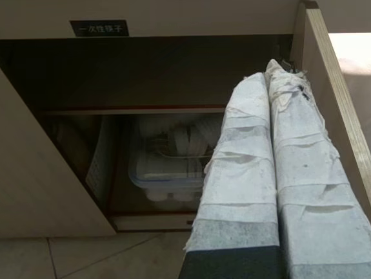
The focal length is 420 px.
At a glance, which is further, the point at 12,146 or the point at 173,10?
the point at 12,146

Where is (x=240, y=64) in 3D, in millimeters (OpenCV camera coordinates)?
(122, -165, 899)

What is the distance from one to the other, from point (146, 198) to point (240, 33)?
759 mm

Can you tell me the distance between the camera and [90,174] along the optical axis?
1.056m

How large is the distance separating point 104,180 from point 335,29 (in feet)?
2.678

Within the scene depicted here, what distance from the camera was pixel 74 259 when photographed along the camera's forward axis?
1249 mm

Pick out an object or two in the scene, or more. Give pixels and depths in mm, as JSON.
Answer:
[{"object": "tiled floor", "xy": [13, 273], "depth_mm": 1249}]

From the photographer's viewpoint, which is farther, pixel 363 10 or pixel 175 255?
pixel 175 255

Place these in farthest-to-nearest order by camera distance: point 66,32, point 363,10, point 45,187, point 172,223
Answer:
point 172,223
point 45,187
point 66,32
point 363,10

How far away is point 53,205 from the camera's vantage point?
3.345 ft

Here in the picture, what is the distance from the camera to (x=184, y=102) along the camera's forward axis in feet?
2.837

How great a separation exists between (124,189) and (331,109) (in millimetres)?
873

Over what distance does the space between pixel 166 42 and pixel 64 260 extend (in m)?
0.702

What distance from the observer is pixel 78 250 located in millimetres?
1260

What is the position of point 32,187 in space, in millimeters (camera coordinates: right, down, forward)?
(-319, 98, 929)

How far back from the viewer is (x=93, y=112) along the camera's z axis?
2.913ft

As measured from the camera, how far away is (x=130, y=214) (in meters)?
1.161

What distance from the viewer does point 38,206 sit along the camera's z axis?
1.031 meters
